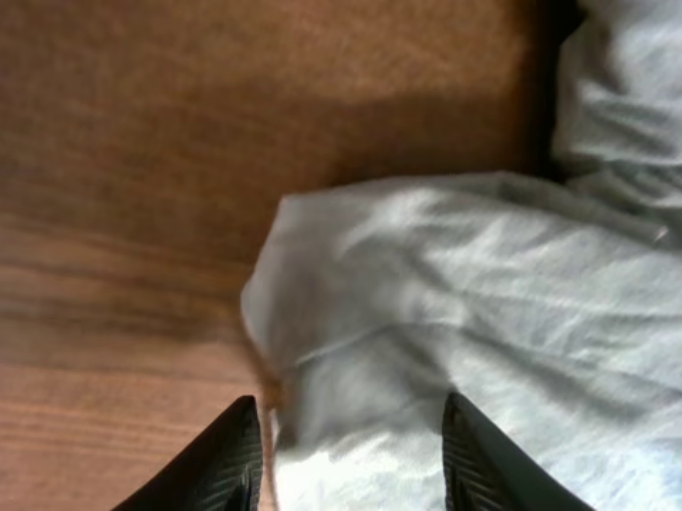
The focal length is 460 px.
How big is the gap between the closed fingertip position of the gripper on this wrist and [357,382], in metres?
0.022

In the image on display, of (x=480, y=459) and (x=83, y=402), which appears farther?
(x=83, y=402)

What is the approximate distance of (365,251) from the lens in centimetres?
11.3

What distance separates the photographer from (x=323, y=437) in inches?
4.59

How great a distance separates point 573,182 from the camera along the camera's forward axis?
12.4cm

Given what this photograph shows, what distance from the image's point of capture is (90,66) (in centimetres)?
9.3

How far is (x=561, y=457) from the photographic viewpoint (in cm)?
14.6

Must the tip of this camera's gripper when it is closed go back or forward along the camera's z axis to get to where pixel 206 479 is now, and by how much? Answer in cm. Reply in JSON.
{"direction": "back", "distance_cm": 3.1}

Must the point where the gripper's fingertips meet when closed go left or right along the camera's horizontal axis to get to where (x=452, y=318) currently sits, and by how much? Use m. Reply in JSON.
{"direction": "right", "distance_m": 0.027}

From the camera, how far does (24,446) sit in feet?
0.335

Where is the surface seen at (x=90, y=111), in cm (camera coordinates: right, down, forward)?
(-5.1, -2.9, 9.5)

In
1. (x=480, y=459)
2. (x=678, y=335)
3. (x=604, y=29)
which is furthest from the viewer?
(x=678, y=335)

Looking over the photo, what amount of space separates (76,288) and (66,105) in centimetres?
3.8

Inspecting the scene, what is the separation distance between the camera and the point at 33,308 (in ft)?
0.321

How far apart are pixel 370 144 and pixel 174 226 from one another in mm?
51

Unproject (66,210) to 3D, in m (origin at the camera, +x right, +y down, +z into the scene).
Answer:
(-0.057, -0.009, 0.097)

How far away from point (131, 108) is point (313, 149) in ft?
0.131

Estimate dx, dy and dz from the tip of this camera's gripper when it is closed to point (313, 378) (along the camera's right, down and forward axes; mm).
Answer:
(-9, -3, 20)

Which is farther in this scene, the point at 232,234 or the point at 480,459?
the point at 232,234

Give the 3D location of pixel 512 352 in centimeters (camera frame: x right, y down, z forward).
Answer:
(4.8, 2.7, 12.7)

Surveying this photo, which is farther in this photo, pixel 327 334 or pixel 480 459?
pixel 327 334

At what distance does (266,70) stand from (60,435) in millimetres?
94

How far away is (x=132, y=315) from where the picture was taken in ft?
0.343

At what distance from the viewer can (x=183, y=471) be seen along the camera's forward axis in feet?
0.211

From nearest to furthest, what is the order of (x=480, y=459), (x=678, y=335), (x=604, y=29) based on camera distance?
(x=480, y=459) → (x=604, y=29) → (x=678, y=335)

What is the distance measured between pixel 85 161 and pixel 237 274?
40mm
